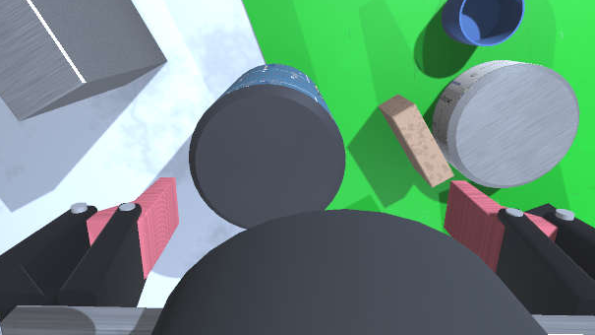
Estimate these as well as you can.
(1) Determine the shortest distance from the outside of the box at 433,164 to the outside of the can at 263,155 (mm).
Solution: 39 millimetres
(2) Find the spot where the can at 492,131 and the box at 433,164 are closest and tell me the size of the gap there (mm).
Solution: 5 millimetres
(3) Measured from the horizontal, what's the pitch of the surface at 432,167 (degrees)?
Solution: 0 deg
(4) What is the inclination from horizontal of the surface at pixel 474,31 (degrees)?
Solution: 0 deg
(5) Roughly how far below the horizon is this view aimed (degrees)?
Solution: 69 deg
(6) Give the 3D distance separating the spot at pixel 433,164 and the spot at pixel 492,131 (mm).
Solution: 43 millimetres
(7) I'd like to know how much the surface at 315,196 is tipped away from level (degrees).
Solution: 0 deg
